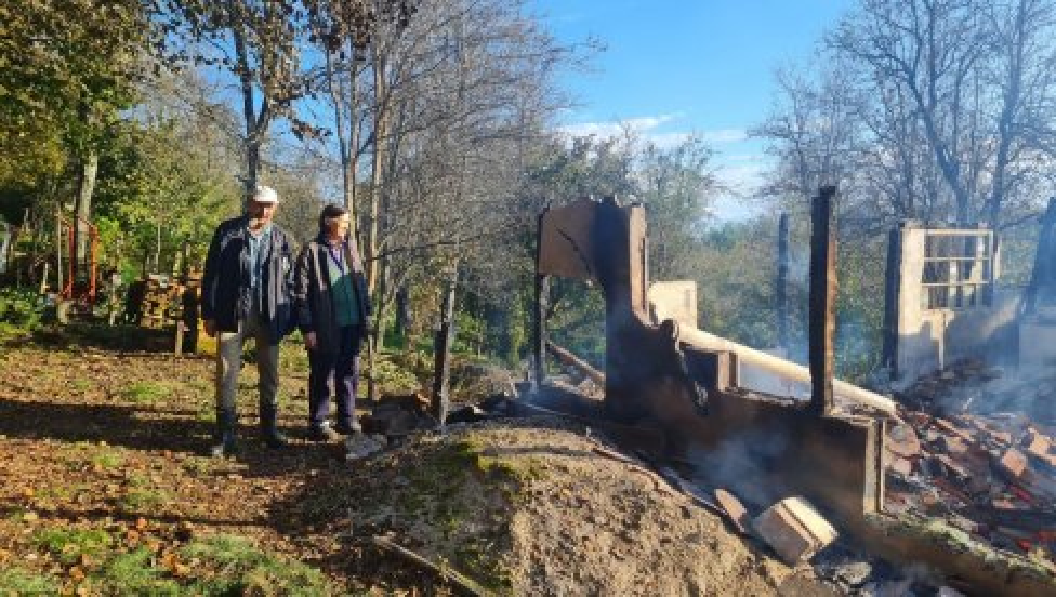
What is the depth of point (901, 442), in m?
5.848
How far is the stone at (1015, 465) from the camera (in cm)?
588.5
